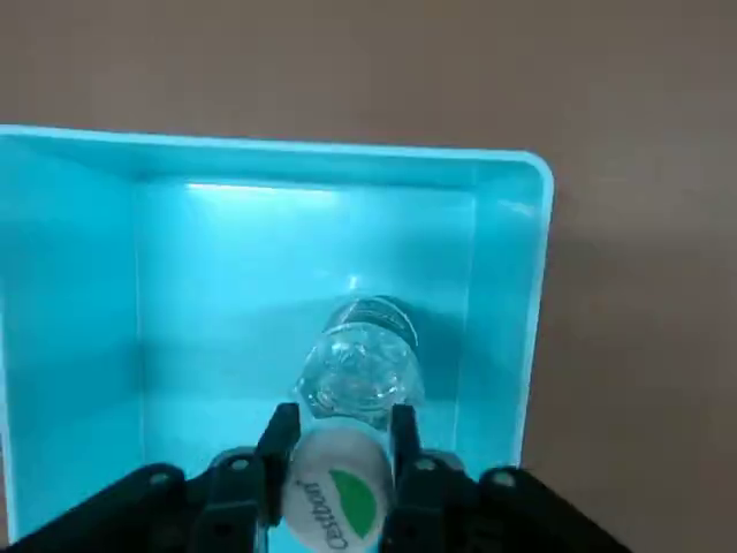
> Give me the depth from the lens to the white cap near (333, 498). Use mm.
Approx. 121 mm
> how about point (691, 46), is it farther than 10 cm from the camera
Yes
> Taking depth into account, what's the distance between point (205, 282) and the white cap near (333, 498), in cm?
Approx. 20.8 cm
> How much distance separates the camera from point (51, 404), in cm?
Approx. 23.4 cm
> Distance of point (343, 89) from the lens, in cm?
Approx. 27.1 cm
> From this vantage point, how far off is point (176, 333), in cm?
Approx. 30.0 cm
